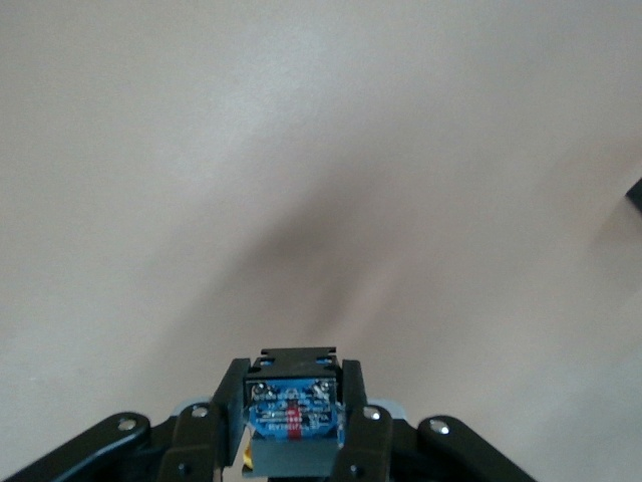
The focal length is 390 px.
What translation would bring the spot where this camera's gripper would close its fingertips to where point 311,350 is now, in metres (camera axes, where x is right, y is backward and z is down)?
(0.006, -0.001, -0.014)

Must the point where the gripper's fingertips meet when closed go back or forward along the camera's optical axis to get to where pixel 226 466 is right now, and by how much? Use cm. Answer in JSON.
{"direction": "back", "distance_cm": 3.9}

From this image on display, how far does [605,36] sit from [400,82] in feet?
0.62

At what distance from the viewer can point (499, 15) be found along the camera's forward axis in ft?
1.07

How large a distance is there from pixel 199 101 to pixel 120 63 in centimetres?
6.5

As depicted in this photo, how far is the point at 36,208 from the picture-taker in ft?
1.05

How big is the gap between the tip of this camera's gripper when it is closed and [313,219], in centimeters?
20.3

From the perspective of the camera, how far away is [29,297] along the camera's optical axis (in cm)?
33.7

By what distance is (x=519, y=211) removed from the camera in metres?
0.37

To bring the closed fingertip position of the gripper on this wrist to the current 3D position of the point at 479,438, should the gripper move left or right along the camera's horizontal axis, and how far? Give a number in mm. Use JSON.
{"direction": "right", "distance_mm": 53}

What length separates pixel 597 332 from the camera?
41.3 cm

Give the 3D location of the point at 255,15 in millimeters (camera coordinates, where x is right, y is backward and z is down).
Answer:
(-54, -307, -181)

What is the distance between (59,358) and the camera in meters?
0.35

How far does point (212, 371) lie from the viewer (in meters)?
0.37

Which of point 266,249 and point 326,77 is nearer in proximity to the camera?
point 326,77

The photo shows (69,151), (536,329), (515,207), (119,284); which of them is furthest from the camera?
(536,329)

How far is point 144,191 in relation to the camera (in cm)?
32.8

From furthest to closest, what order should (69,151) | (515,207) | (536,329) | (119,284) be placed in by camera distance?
(536,329) → (515,207) → (119,284) → (69,151)

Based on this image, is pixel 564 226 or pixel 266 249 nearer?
pixel 266 249

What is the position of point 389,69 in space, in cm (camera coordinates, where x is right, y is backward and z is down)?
(5.6, -32.8, -14.6)

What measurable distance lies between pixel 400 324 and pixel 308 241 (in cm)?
12.5

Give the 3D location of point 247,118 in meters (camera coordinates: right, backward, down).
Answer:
(-0.064, -0.324, -0.103)

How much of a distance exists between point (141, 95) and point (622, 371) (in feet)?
1.83

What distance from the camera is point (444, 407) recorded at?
41.2 cm

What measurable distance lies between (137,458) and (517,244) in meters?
0.37

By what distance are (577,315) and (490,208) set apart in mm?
159
